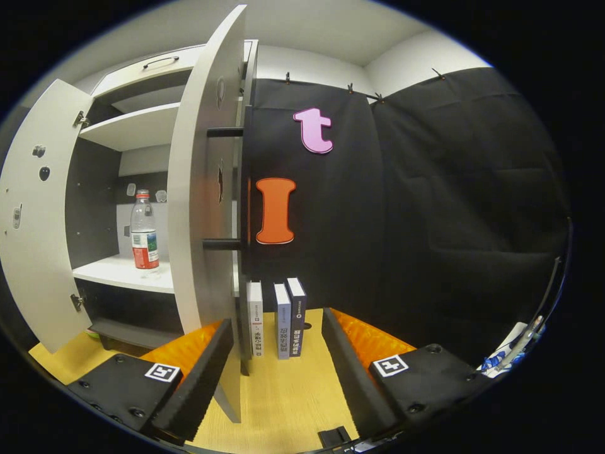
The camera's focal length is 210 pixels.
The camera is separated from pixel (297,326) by 54 centimeters.
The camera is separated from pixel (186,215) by 11 centimeters.
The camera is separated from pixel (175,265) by 11 centimeters.
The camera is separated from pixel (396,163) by 97 centimeters.
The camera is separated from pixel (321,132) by 96 centimeters.
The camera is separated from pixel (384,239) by 105 centimeters.
